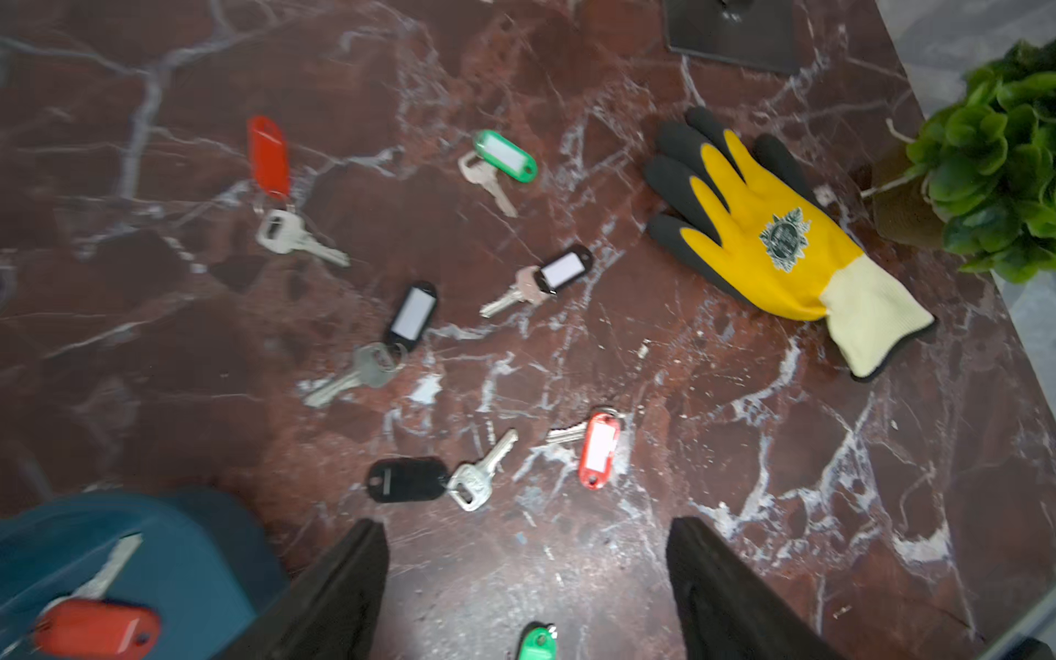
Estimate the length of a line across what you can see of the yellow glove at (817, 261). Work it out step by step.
Actual size ~ 23.7 cm
Endpoints: (661, 152), (918, 332)
Size in pixels = sqrt((918 - 661)**2 + (332 - 152)**2) = 314 px
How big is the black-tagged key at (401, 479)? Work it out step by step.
Actual size ~ 4.9 cm
Endpoints: (366, 482), (448, 477)
Size in pixels = sqrt((448 - 366)**2 + (482 - 477)**2) = 82 px
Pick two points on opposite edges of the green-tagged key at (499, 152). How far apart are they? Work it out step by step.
Actual size ~ 5.0 cm
Endpoints: (475, 136), (535, 176)
Size in pixels = sqrt((535 - 475)**2 + (176 - 136)**2) = 72 px
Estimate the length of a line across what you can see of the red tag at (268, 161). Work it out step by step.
Actual size ~ 4.8 cm
Endpoints: (263, 117), (273, 197)
Size in pixels = sqrt((273 - 263)**2 + (197 - 117)**2) = 81 px
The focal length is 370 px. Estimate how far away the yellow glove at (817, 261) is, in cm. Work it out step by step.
Distance = focal length * actual size / size in pixels = 370 * 23.7 / 314 = 27.9 cm
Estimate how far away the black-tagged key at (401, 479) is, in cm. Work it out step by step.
Distance = focal length * actual size / size in pixels = 370 * 4.9 / 82 = 22.1 cm
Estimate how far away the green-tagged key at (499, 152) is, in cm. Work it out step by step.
Distance = focal length * actual size / size in pixels = 370 * 5.0 / 72 = 25.7 cm
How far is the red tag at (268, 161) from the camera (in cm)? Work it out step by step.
Distance = focal length * actual size / size in pixels = 370 * 4.8 / 81 = 21.9 cm
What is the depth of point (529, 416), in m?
0.250
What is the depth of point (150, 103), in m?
0.226
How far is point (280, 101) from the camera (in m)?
0.244
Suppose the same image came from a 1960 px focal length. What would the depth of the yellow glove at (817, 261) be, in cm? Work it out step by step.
Distance = focal length * actual size / size in pixels = 1960 * 23.7 / 314 = 147.9 cm
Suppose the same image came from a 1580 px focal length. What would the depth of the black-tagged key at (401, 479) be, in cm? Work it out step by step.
Distance = focal length * actual size / size in pixels = 1580 * 4.9 / 82 = 94.4 cm
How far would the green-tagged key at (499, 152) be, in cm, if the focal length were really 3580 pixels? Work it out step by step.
Distance = focal length * actual size / size in pixels = 3580 * 5.0 / 72 = 248.6 cm
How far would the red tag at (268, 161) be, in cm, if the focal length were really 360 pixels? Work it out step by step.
Distance = focal length * actual size / size in pixels = 360 * 4.8 / 81 = 21.3 cm
